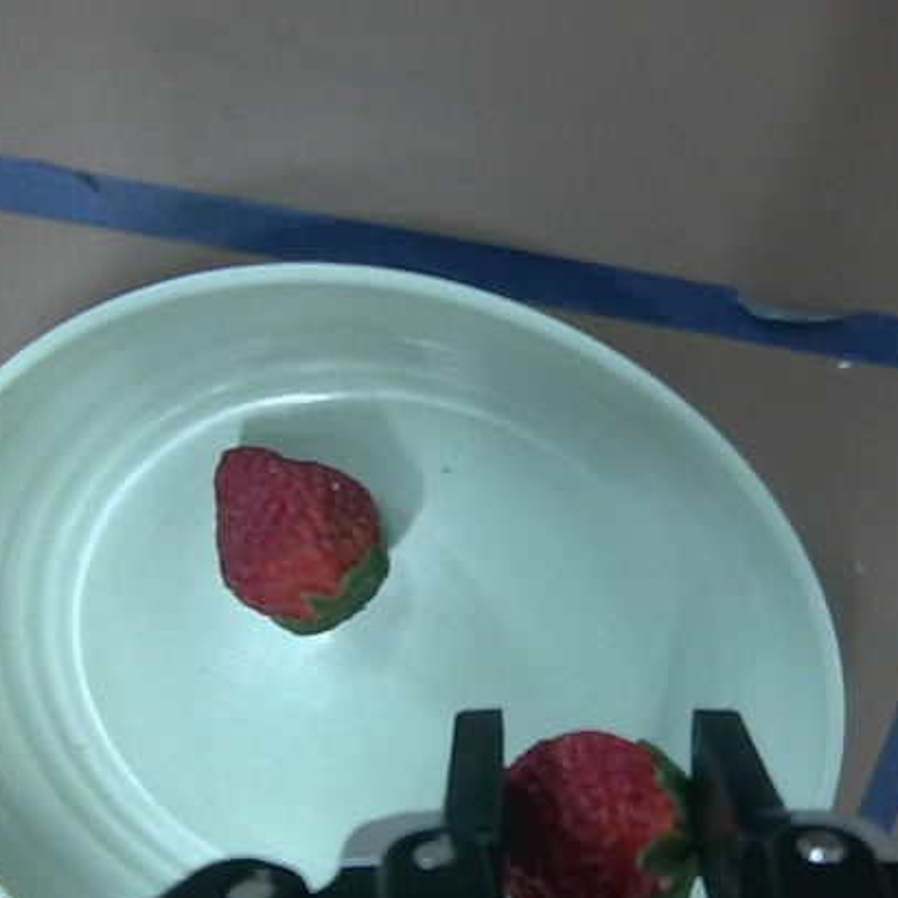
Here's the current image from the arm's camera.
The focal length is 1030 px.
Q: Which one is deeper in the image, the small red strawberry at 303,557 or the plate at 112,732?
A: The plate.
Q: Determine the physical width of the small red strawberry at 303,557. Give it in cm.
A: About 3.1cm.
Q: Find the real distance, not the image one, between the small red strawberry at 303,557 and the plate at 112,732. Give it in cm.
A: About 8.2cm.
